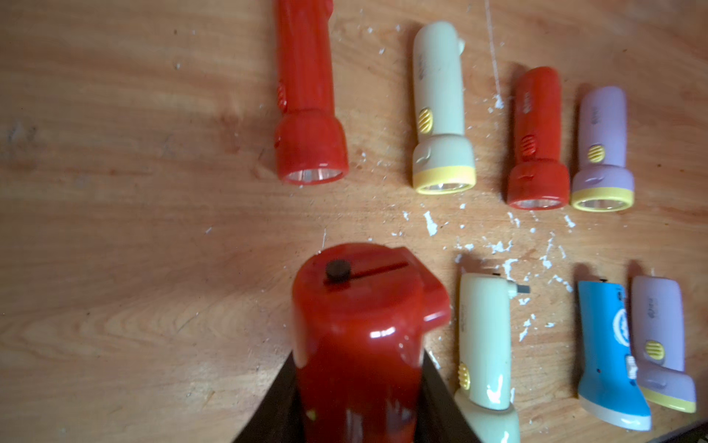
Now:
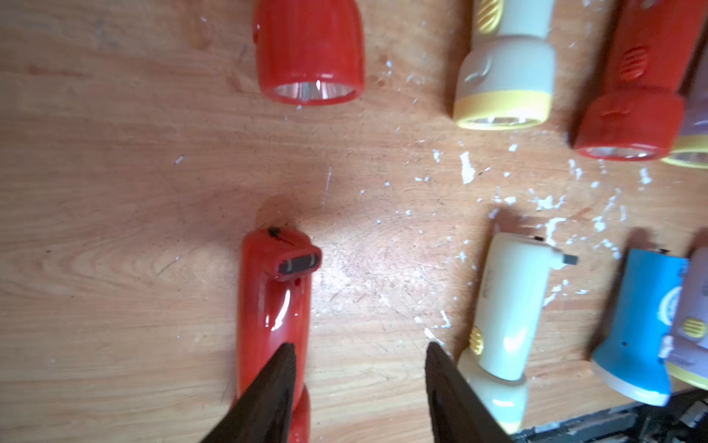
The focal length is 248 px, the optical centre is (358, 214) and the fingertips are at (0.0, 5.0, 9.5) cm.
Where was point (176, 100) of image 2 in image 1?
[211, 187]
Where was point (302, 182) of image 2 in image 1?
[303, 241]
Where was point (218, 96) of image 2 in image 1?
[242, 183]
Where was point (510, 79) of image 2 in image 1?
[445, 159]
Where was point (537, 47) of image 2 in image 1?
[458, 140]
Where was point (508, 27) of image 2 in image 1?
[437, 130]
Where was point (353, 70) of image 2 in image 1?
[341, 160]
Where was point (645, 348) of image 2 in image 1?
[616, 372]
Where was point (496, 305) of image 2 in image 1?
[472, 336]
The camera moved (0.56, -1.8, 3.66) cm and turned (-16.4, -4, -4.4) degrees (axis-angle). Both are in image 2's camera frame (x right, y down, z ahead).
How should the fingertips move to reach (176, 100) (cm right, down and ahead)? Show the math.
Same point in image 1: (211, 187)
Lens distortion: small
Without the rotation = (211, 187) rotated by (16.4, 4, 4.4) degrees = (228, 102)
Disparity in x = 228 - 176 = 52 px
Pixels from centre = 228 - 358 = -130 px
Depth = (focal length * move right - pixels from centre * move ahead) / disparity = (248 * 0.56 - (-130) * 3.66) / 52 = (138.88 - (-475.8)) / 52 = 614.68 / 52 = 11.8 cm
Right of the camera: about -8.7 cm
Down from the camera: about -5.1 cm
From the fingertips = (right, down, depth) - fingertips = (-8.7, -5.1, 11.8) - (0.0, 5.0, 9.5) = (-8.7, -10.1, 2.3) cm
Is that point where the fingertips would close? no
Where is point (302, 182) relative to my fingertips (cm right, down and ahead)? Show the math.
Same point in image 1: (303, 241)
Lens distortion: small
Without the rotation = (303, 241) rotated by (16.4, 4, 4.4) degrees = (321, 166)
Disparity in x = 321 - 302 = 19 px
Pixels from centre = 321 - 358 = -37 px
Depth = (focal length * move right - pixels from centre * move ahead) / disparity = (248 * 0.56 - (-37) * 3.66) / 19 = (138.88 - (-135.42)) / 19 = 274.3 / 19 = 14.4 cm
Right of the camera: about -3.3 cm
Down from the camera: about -1.7 cm
From the fingertips = (right, down, depth) - fingertips = (-3.3, -1.7, 14.4) - (0.0, 5.0, 9.5) = (-3.3, -6.7, 4.9) cm
Is that point where the fingertips would close? no
